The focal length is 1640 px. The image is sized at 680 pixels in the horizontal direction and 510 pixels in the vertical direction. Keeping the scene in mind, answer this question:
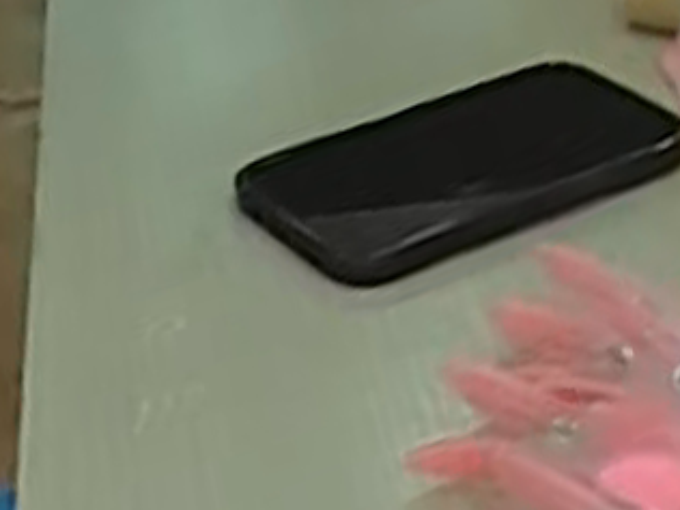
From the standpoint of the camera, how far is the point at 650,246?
1.708ft

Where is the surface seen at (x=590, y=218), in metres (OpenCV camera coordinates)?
(0.083, -0.012, 0.540)

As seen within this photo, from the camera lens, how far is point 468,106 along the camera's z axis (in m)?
0.59

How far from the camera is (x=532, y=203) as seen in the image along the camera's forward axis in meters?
0.54

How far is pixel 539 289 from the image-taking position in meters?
0.48

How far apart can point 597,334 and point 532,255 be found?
0.182 feet

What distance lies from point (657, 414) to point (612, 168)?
6.85 inches

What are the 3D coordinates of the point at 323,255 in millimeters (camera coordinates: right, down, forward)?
(-5, 0, 507)

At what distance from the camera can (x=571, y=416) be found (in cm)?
41.9

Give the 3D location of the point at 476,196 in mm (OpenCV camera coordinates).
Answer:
(45, -19, 537)

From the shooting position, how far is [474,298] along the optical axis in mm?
493

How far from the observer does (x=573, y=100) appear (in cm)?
60.3

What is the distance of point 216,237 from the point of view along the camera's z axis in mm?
528

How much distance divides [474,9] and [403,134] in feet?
0.87

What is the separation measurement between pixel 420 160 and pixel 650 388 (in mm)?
166

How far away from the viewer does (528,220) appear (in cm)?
53.4
